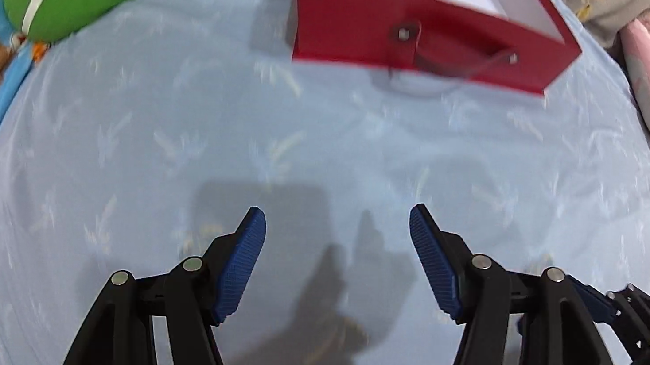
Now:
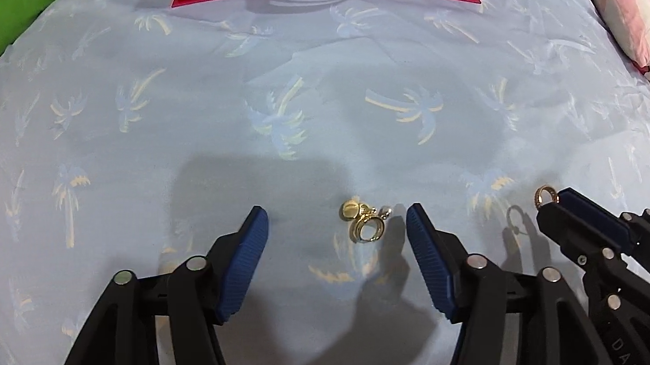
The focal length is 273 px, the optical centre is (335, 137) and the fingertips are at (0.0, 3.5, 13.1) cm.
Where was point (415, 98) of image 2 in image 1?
[501, 193]
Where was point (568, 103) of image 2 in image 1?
[598, 191]
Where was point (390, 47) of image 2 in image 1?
[485, 144]
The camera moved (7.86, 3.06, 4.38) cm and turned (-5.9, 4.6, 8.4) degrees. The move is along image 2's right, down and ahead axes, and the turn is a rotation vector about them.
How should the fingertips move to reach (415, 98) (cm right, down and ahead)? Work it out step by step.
Same point in image 1: (501, 193)
Lens distortion: too large to triangulate
Estimated depth ≈ 17.0 cm
Right of the camera = (x - centre x) · depth / focal length = (415 - 335) · 17.0 / 273 = 5.0 cm
Down from the camera = (y - centre y) · depth / focal length = (98 - 137) · 17.0 / 273 = -2.4 cm
Offset = (right, down, depth) - fingertips = (5.0, -2.4, 17.0) - (0.0, 3.5, 13.1) = (5.0, -5.9, 3.9) cm
Would closing now pinch that exact spot? no
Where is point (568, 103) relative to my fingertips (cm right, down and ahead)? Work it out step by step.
Same point in image 1: (598, 191)
Lens distortion: too large to triangulate
Estimated depth ≈ 19.4 cm
Right of the camera ≈ 22.8 cm
Down from the camera ≈ -3.3 cm
Offset = (right, down, depth) - fingertips = (22.8, -3.3, 19.4) - (0.0, 3.5, 13.1) = (22.8, -6.8, 6.3) cm
Would closing now pinch that exact spot? no
